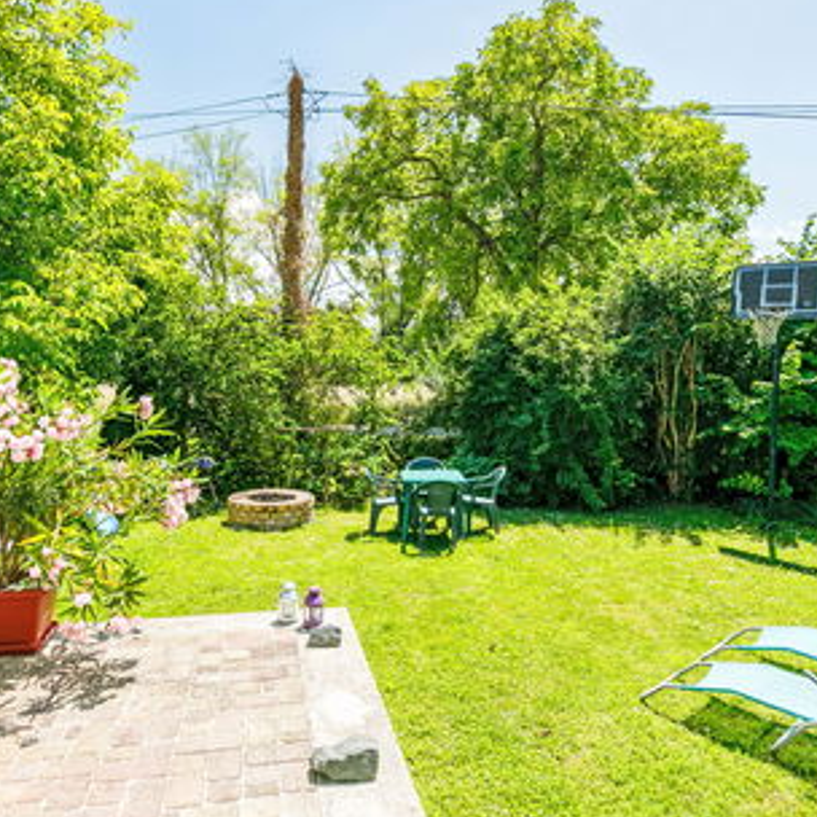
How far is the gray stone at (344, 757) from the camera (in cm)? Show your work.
Edge pixels: (309, 760), (378, 759)
Real span ≈ 32.4 cm
Apparent span = √((378 - 309)² + (760 - 759)²) = 69 px
Focal length ≈ 650 px
Depth = focal length × real span / apparent span = 650 × 32.4 / 69 = 305.2 cm
